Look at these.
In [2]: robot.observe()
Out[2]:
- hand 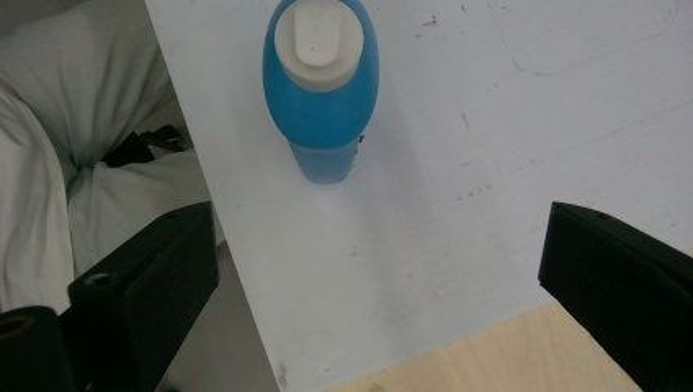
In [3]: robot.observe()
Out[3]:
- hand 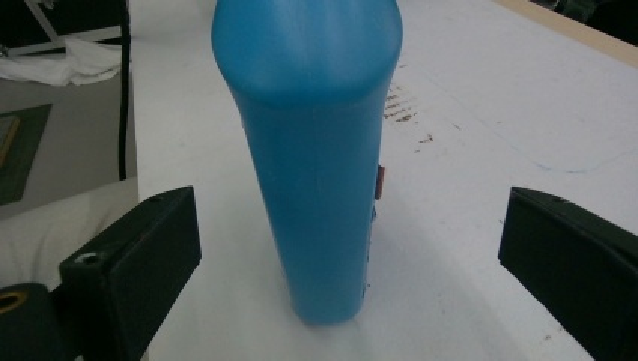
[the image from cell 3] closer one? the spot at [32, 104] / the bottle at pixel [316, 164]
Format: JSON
{"value": "bottle at pixel [316, 164]"}
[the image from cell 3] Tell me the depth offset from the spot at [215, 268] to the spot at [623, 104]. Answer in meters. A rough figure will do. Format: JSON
{"value_m": 0.09}
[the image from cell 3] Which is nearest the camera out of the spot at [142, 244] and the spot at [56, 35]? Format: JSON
{"value": "spot at [142, 244]"}
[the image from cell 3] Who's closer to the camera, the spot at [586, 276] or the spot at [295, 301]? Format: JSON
{"value": "spot at [586, 276]"}
